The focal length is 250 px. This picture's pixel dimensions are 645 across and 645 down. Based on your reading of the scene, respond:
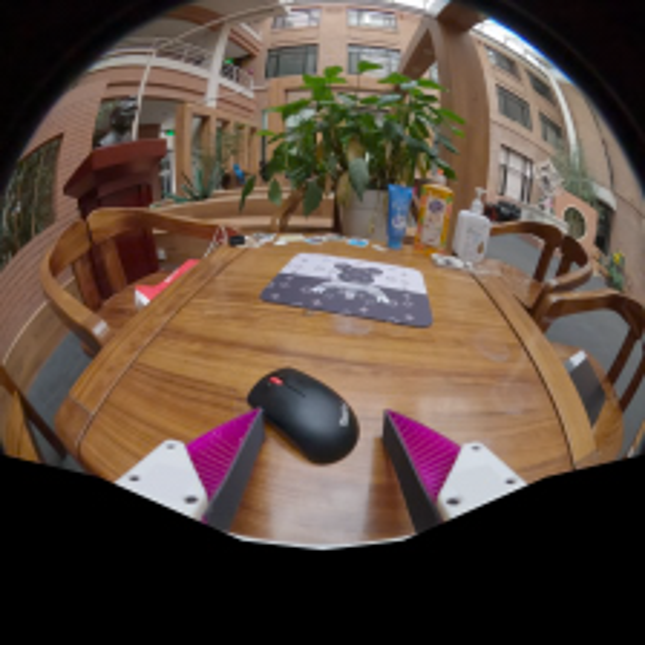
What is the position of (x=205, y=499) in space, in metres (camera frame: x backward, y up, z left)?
(-0.064, -0.062, 0.041)

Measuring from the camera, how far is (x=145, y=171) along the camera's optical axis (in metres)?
1.062

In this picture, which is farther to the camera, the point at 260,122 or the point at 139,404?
the point at 260,122

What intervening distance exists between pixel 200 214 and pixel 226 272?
82.72 inches

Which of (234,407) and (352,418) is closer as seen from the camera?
(352,418)

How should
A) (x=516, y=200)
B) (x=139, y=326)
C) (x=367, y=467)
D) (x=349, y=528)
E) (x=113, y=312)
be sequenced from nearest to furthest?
(x=349, y=528) → (x=367, y=467) → (x=139, y=326) → (x=113, y=312) → (x=516, y=200)

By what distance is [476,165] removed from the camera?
3.861 feet

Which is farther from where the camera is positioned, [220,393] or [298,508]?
[220,393]

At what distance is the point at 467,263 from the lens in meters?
0.521

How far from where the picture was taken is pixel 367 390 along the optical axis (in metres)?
0.232

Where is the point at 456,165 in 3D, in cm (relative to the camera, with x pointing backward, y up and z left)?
(-122.9, 102.0, -87.2)

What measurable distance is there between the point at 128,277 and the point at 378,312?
166.1 cm

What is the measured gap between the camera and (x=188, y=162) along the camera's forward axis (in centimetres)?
401.5

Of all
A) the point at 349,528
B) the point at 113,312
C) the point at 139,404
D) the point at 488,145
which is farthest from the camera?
the point at 488,145

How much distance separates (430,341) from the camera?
0.295m

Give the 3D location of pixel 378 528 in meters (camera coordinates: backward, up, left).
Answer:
(-0.123, -0.140, -0.038)

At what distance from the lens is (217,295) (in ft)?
1.218

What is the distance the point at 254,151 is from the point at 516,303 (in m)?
7.016

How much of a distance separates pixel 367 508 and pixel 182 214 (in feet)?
8.744

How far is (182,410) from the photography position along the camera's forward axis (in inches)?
7.75

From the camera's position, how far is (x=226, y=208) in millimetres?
2000

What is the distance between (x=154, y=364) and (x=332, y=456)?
220 mm

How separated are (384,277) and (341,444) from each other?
1.086 ft
